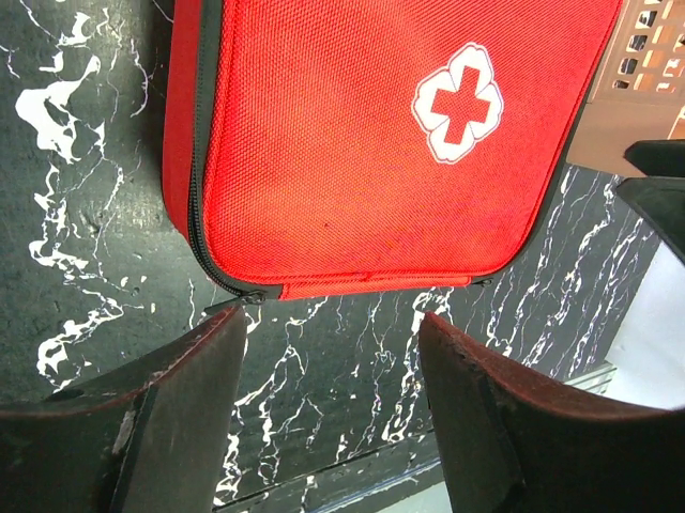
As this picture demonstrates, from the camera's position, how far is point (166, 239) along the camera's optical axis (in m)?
0.28

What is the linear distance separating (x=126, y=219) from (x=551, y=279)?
519 mm

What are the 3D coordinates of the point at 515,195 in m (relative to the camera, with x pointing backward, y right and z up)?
(-0.284, 0.123, 0.044)

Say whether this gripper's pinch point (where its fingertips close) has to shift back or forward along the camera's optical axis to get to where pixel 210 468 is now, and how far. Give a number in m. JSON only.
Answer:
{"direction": "back", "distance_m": 0.041}

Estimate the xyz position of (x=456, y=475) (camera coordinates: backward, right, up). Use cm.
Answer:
(-9.8, 2.9, -5.1)

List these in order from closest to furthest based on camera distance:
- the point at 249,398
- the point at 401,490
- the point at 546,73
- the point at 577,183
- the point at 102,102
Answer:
the point at 102,102, the point at 546,73, the point at 249,398, the point at 577,183, the point at 401,490

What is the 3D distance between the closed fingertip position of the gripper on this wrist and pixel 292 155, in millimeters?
80

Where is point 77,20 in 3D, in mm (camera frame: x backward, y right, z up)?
(-209, -130, 120)

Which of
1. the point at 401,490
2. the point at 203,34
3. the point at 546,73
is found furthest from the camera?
the point at 401,490

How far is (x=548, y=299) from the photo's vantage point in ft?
1.90

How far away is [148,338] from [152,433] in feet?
0.81

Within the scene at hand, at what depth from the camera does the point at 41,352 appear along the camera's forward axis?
0.27 meters

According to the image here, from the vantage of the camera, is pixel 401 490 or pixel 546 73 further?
pixel 401 490

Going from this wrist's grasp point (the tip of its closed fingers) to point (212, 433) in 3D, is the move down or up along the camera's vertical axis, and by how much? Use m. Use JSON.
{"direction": "down", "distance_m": 0.027}

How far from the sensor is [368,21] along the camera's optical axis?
0.18 meters

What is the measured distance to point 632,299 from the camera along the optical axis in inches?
29.16

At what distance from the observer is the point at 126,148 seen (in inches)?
9.58

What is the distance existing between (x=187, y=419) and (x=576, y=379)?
839mm

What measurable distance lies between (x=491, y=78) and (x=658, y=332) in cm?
76.2

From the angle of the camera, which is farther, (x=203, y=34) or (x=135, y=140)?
(x=135, y=140)

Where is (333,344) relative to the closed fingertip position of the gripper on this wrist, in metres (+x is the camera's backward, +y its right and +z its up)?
(-0.249, 0.000, -0.062)

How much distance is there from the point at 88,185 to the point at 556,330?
63.3 cm

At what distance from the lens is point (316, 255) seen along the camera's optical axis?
0.22 meters

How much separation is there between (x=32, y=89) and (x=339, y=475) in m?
0.47

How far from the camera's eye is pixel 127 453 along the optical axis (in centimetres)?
6.5

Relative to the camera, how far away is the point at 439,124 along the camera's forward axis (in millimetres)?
222

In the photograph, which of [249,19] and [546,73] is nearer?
[249,19]
